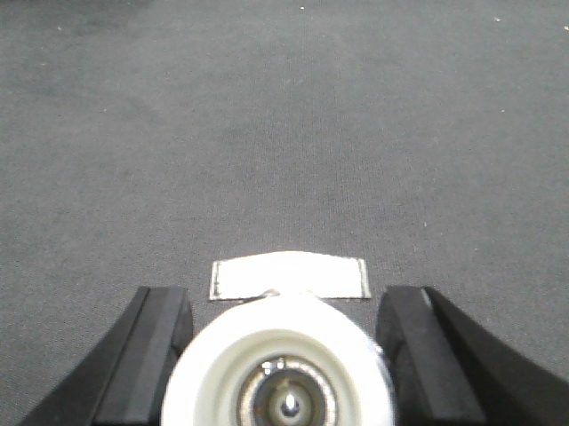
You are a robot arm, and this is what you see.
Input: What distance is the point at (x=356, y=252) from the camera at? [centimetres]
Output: 38.8 centimetres
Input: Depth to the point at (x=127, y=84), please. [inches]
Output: 23.4 inches
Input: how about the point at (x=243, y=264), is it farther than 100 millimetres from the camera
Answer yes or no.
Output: Yes
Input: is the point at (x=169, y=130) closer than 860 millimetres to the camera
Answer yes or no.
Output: Yes
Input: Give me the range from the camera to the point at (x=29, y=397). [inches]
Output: 12.0 inches
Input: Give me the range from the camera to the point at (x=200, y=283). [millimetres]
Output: 365 millimetres
